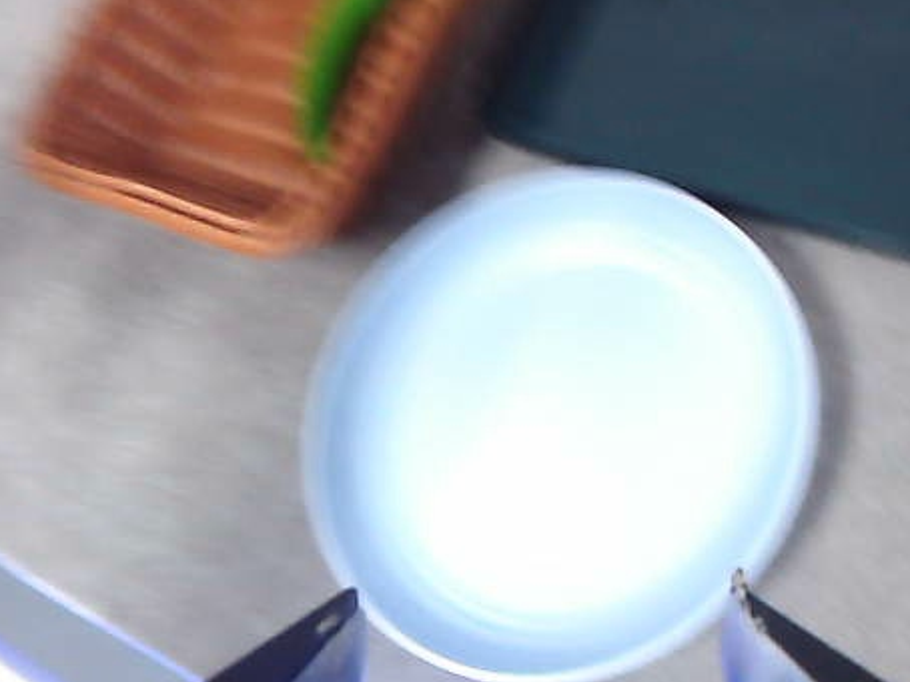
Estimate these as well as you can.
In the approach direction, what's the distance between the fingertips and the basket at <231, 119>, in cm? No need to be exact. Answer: roughly 37 centimeters
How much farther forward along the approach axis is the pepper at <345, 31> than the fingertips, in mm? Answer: roughly 327 millimeters
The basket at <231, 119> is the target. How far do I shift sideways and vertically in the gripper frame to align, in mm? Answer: left 159 millimeters and up 57 millimeters
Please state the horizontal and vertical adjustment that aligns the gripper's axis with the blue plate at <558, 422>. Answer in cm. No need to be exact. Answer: right 1 centimeter, down 5 centimeters
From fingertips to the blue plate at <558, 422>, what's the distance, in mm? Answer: roughly 232 millimeters
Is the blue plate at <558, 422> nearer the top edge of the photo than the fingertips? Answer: yes
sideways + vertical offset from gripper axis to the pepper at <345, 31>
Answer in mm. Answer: left 88 millimeters and up 95 millimeters
